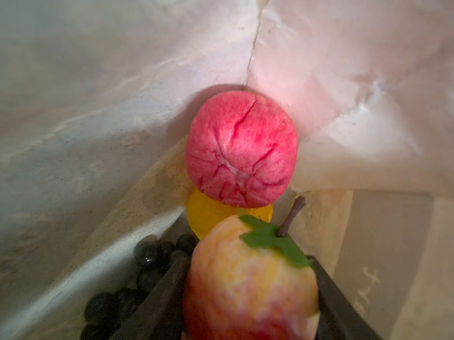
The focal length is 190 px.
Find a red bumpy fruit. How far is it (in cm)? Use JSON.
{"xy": [241, 147], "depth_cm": 9.0}
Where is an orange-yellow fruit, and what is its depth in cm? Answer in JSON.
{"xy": [202, 217], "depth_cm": 14.5}
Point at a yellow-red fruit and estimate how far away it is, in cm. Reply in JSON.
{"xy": [250, 294], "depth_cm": 6.4}
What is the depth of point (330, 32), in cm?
6.8
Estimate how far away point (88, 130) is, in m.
0.08
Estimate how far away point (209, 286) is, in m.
0.07
